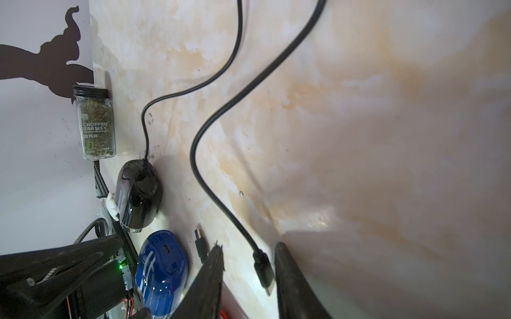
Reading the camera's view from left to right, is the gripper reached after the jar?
Yes

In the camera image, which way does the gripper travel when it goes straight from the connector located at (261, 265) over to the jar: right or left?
Left

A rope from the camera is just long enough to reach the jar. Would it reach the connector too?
Yes

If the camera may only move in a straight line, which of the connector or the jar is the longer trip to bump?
The jar

